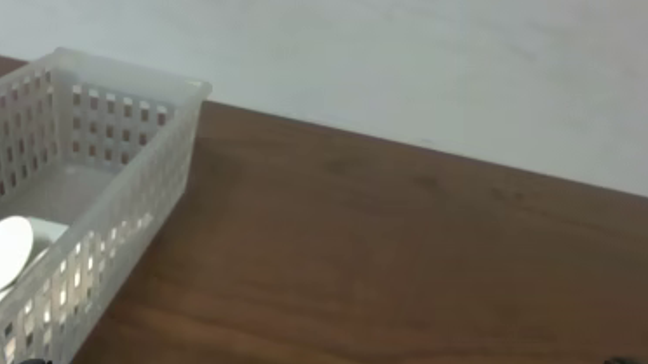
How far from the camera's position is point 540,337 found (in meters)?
0.388

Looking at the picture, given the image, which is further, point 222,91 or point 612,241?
point 222,91

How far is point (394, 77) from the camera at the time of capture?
59.2 centimetres

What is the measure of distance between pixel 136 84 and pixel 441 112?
0.324 m

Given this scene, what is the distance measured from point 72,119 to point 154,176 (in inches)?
5.10

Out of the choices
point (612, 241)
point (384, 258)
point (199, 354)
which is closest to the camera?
point (199, 354)

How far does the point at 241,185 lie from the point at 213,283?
0.434 feet

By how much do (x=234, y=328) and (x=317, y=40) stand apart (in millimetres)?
337

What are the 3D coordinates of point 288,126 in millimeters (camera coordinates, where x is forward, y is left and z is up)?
(609, 38, 59)

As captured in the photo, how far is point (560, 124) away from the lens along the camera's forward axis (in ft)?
1.984

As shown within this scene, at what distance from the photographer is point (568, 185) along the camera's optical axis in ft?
2.047

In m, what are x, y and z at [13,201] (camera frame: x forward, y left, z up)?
(0.393, 0.218, -0.014)

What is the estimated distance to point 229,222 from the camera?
0.435 meters

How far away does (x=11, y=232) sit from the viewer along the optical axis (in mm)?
328

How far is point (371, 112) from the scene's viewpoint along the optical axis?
61.2cm

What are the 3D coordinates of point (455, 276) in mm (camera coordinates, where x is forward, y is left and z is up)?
(432, -101, -72)

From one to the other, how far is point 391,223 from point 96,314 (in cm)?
25.1

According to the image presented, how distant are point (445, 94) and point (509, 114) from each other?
0.072 m

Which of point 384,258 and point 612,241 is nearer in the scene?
point 384,258

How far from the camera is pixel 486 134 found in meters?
0.615

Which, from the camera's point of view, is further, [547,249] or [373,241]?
[547,249]

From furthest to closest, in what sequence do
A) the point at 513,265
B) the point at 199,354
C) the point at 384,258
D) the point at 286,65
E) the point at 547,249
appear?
1. the point at 286,65
2. the point at 547,249
3. the point at 513,265
4. the point at 384,258
5. the point at 199,354

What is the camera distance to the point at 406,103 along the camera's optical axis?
0.605 meters
